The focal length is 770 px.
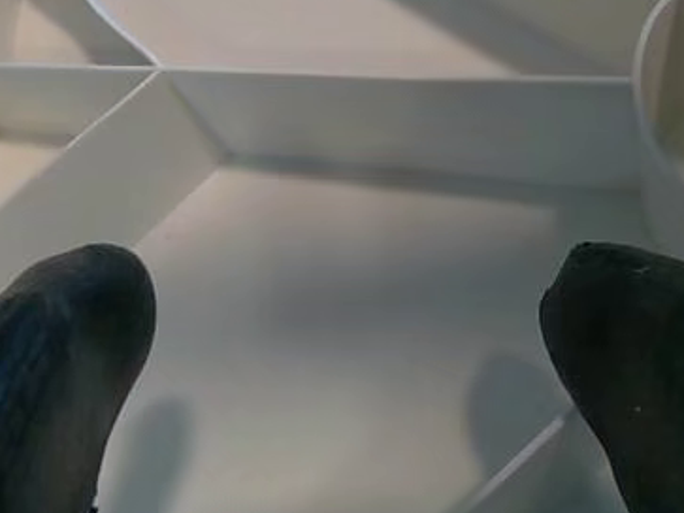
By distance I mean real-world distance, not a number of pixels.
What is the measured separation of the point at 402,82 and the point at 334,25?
0.058 meters

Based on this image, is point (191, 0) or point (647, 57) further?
point (191, 0)

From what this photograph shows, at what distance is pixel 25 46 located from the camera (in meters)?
0.234

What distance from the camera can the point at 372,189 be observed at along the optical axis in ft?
0.547

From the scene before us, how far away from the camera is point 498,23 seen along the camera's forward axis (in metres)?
0.174

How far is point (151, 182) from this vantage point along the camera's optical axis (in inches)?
6.90

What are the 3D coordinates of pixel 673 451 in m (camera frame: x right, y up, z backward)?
(0.032, -0.019, -0.078)

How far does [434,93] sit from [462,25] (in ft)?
0.150

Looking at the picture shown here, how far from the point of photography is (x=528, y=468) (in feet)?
0.392

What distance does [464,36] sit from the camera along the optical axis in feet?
0.576

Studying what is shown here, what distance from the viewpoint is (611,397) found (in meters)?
0.090

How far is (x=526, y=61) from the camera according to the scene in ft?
0.547

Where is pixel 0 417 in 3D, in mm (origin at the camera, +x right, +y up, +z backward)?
(-28, -13, -62)

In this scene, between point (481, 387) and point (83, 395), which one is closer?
point (83, 395)

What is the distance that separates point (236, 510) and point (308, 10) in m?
0.122

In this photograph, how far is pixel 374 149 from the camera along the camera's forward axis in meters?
0.164

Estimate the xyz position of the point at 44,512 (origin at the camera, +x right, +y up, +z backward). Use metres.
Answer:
(-0.026, -0.023, -0.068)

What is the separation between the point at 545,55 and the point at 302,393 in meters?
0.088

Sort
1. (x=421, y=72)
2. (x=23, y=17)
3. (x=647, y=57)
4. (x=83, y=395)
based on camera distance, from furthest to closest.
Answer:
(x=23, y=17) > (x=421, y=72) > (x=647, y=57) > (x=83, y=395)

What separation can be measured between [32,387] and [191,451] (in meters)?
0.090

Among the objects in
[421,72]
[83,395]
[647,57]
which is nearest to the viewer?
[83,395]

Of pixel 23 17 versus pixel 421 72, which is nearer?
pixel 421 72
